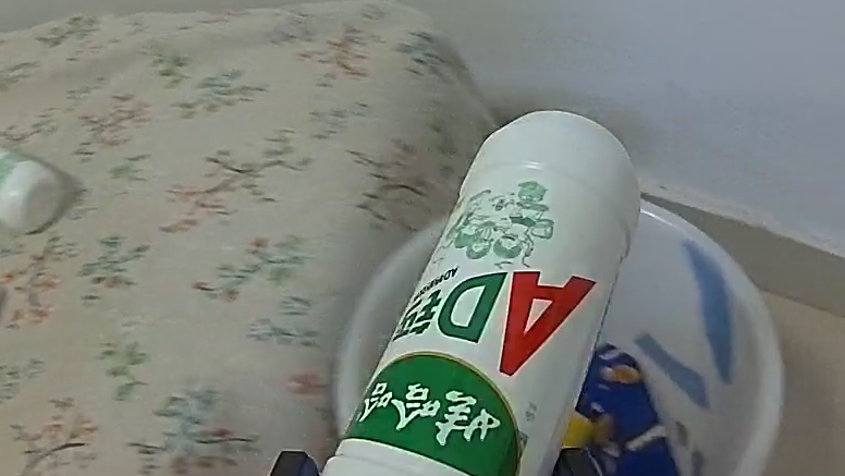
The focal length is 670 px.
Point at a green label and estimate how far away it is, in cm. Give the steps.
Location: (442, 418)
Endpoints: (371, 385), (520, 442)
Span in the image = √((520 − 371)² + (442 − 385)²) = 160 px
Physical span ≈ 2.6 cm
Depth = focal length × physical span / span in the image = 670 × 2.6 / 160 = 10.9 cm
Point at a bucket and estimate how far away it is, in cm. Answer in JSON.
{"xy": [743, 393], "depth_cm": 27.2}
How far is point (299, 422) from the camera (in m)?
0.26
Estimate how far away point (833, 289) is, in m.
0.56
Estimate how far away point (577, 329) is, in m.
0.12
